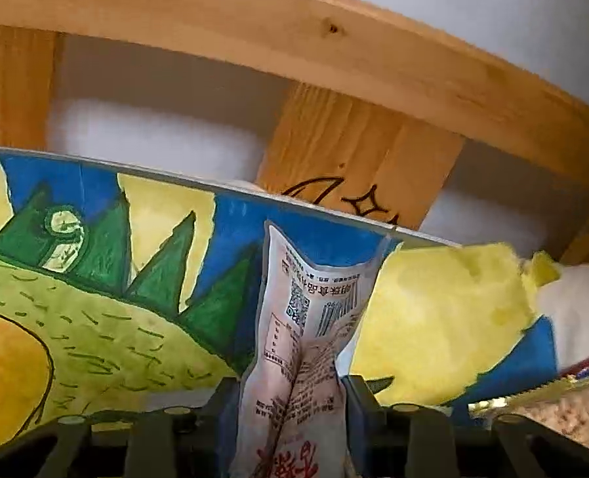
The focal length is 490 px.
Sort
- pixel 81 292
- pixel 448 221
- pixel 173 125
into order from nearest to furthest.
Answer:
pixel 81 292 → pixel 173 125 → pixel 448 221

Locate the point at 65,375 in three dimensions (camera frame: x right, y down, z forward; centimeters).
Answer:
(-10.6, 6.2, 20.1)

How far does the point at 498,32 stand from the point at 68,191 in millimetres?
314

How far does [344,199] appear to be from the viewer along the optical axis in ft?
1.059

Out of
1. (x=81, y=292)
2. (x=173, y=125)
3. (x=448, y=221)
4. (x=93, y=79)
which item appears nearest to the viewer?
(x=81, y=292)

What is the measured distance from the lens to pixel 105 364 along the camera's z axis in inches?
8.23

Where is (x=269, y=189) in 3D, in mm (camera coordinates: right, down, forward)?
(-16, -32, 317)

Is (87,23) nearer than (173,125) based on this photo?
Yes

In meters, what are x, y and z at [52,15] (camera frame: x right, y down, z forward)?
(-0.137, -0.131, 0.233)

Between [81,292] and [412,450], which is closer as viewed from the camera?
[412,450]

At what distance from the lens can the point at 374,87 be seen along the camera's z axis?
10.83 inches

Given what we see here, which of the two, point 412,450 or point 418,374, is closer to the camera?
point 412,450

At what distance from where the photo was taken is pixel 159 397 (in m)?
0.206

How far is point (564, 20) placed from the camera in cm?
31.2

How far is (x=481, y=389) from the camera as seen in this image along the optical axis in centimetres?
23.0

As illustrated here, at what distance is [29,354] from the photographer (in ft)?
0.663

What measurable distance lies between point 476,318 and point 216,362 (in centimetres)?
13.8

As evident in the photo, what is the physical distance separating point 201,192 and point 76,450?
187 millimetres

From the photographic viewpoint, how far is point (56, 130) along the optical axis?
0.287 m

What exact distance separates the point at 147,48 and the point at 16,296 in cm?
16.0

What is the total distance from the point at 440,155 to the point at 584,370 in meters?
0.161

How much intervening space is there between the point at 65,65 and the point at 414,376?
0.271 meters

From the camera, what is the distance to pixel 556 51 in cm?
32.8
